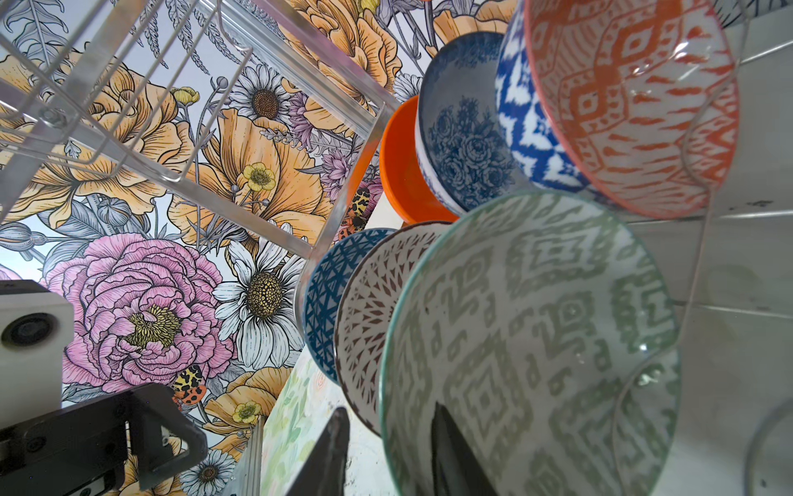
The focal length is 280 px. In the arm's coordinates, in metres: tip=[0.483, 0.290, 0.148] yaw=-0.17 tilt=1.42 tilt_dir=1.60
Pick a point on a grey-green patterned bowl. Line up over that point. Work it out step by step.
Grey-green patterned bowl: at (533, 312)
Spot straight below the gripper: (492, 456)
Gap right in the picture ≈ 0.041 m
Gap up in the picture ≈ 0.043 m
Picture right, in the arm's axes = (cos(yaw), sin(yaw)) = (cos(-0.17), sin(-0.17)) = (0.986, -0.169)
Picture up, in the arm's axes = (-sin(yaw), cos(yaw)) = (0.169, 0.986)
Move = gap right × picture right + gap up × picture up = 0.041 × (0.986, -0.169) + 0.043 × (0.169, 0.986) = (0.048, 0.035) m
New position = tip + move = (0.483, 0.290) + (0.048, 0.035) = (0.531, 0.325) m
Distance to move = √(0.048² + 0.035²) = 0.059 m
Lined up before the move (within 0.02 m)? 0.059 ≥ 0.02, so no
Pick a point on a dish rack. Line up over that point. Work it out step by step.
Dish rack: at (67, 81)
Spot straight below the gripper: (492, 456)
Gap right in the picture ≈ -0.064 m
Gap up in the picture ≈ 0.159 m
Picture right, in the arm's axes = (cos(yaw), sin(yaw)) = (cos(-0.17), sin(-0.17)) = (0.986, -0.169)
Picture up, in the arm's axes = (-sin(yaw), cos(yaw)) = (0.169, 0.986)
Move = gap right × picture right + gap up × picture up = -0.064 × (0.986, -0.169) + 0.159 × (0.169, 0.986) = (-0.036, 0.168) m
New position = tip + move = (0.483, 0.290) + (-0.036, 0.168) = (0.447, 0.458) m
Distance to move = √((-0.036)² + 0.168²) = 0.172 m
Lined up before the move (within 0.02 m)? 0.172 ≥ 0.02, so no
